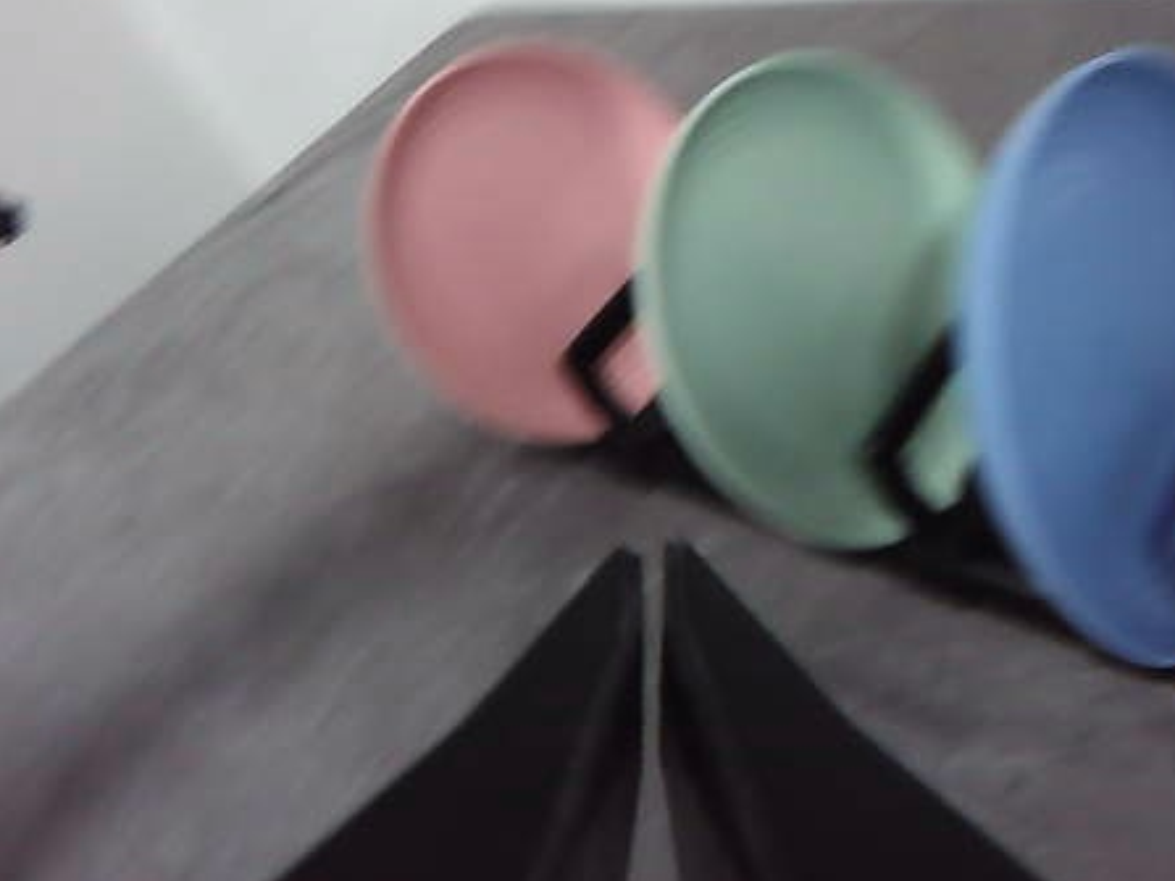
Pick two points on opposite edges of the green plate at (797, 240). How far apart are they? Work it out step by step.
Real size ≈ 18.9 cm
Opposite edges: (748, 509), (838, 55)
Size in the image = sqrt((838 - 748)^2 + (509 - 55)^2) = 463 px
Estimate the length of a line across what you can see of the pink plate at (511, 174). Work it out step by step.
Real size ≈ 18.8 cm
Opposite edges: (463, 411), (547, 45)
Size in the image = sqrt((547 - 463)^2 + (411 - 45)^2) = 376 px
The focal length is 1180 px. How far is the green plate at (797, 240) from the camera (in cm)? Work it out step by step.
Distance from the camera = focal length * real size / size in the image = 1180 * 18.9 / 463 = 48.2 cm
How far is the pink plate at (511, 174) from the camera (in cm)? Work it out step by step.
Distance from the camera = focal length * real size / size in the image = 1180 * 18.8 / 376 = 59.0 cm
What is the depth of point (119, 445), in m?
0.784
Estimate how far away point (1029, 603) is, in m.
0.445
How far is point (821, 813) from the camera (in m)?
0.074
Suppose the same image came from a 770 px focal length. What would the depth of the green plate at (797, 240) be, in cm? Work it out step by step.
Distance from the camera = focal length * real size / size in the image = 770 * 18.9 / 463 = 31.4 cm
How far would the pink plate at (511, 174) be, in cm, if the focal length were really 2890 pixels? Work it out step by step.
Distance from the camera = focal length * real size / size in the image = 2890 * 18.8 / 376 = 144.5 cm
